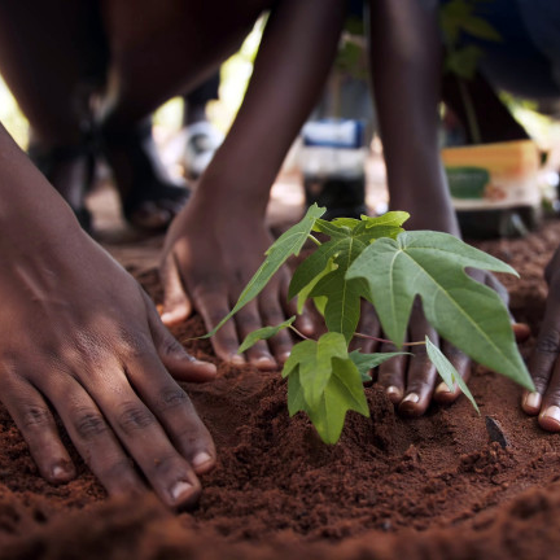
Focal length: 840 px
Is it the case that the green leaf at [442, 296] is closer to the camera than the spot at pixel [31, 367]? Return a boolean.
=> true
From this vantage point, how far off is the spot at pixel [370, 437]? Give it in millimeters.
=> about 676 millimeters
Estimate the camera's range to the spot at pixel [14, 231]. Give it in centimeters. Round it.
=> about 73 centimeters
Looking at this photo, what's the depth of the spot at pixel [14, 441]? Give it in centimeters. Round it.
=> about 66 centimeters
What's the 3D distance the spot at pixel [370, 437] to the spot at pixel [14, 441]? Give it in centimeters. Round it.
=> about 28 centimeters
